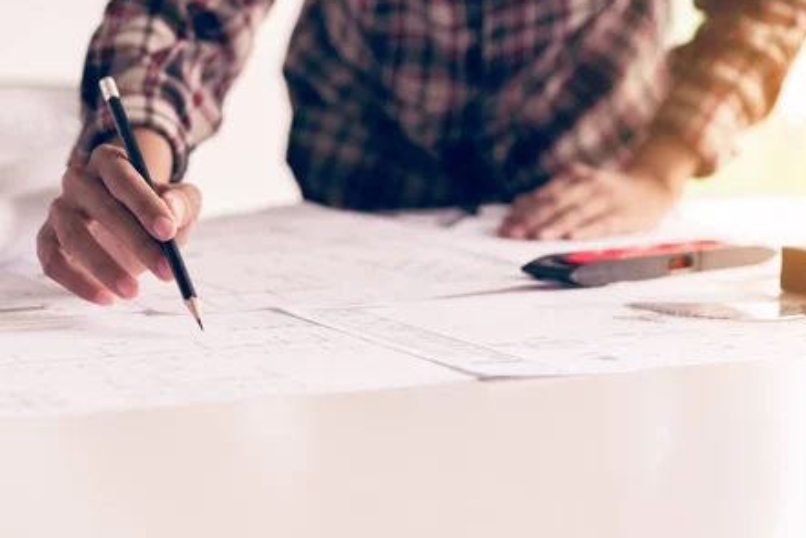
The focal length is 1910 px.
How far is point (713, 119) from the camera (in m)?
1.55
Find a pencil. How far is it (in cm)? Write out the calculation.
Location: (146, 177)
Opposite edges: (104, 77), (203, 331)
Apparent size = √((203 - 104)² + (331 - 77)²) = 273 px
Real size ≈ 16.0 cm
Depth = focal length × real size / apparent size = 1910 × 16.0 / 273 = 111.9 cm
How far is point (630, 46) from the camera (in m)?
1.60
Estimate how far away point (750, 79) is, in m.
1.55
